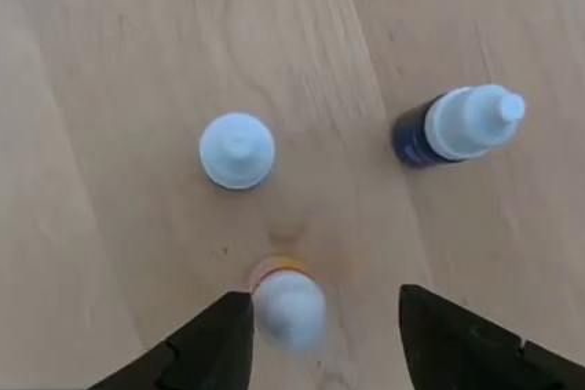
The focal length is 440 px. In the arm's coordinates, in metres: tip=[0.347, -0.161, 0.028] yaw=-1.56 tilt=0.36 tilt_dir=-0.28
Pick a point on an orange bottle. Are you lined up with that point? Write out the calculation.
Orange bottle: pixel (288, 303)
Going straight down, the gripper lands at: (326, 301)
Offset right in the image ≈ -0.011 m
Offset up in the image ≈ 0.002 m
Image right, in the arm's axes = (cos(yaw), sin(yaw)) = (cos(-1.56), sin(-1.56)) = (0.011, -1.000)
Image up, in the arm's axes = (-sin(yaw), cos(yaw)) = (1.000, 0.011)
Move = offset right · image right + offset up · image up = -0.011 · (0.011, -1.000) + 0.002 · (1.000, 0.011) = (0.002, 0.011) m
New position = tip + move = (0.347, -0.161) + (0.002, 0.011) = (0.349, -0.150) m
Distance to move = √(0.002² + 0.011²) = 0.011 m
Lined up (within 0.02 m)? 0.011 < 0.02, so yes
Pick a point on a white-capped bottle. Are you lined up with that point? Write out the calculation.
White-capped bottle: pixel (237, 150)
Going straight down, the gripper lands at: (326, 301)
Offset right in the image ≈ -0.022 m
Offset up in the image ≈ 0.034 m
Image right, in the arm's axes = (cos(yaw), sin(yaw)) = (cos(-1.56), sin(-1.56)) = (0.011, -1.000)
Image up, in the arm's axes = (-sin(yaw), cos(yaw)) = (1.000, 0.011)
Move = offset right · image right + offset up · image up = -0.022 · (0.011, -1.000) + 0.034 · (1.000, 0.011) = (0.034, 0.022) m
New position = tip + move = (0.347, -0.161) + (0.034, 0.022) = (0.381, -0.139) m
Distance to move = √(0.034² + 0.022²) = 0.040 m
Lined up (within 0.02 m)? 0.040 ≥ 0.02, so no
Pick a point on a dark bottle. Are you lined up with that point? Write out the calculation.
Dark bottle: pixel (456, 124)
Going straight down, the gripper lands at: (326, 301)
Offset right in the image ≈ 0.028 m
Offset up in the image ≈ 0.042 m
Image right, in the arm's axes = (cos(yaw), sin(yaw)) = (cos(-1.56), sin(-1.56)) = (0.011, -1.000)
Image up, in the arm's axes = (-sin(yaw), cos(yaw)) = (1.000, 0.011)
Move = offset right · image right + offset up · image up = 0.028 · (0.011, -1.000) + 0.042 · (1.000, 0.011) = (0.042, -0.028) m
New position = tip + move = (0.347, -0.161) + (0.042, -0.028) = (0.389, -0.189) m
Distance to move = √(0.042² + (-0.028)²) = 0.050 m
Lined up (within 0.02 m)? 0.050 ≥ 0.02, so no
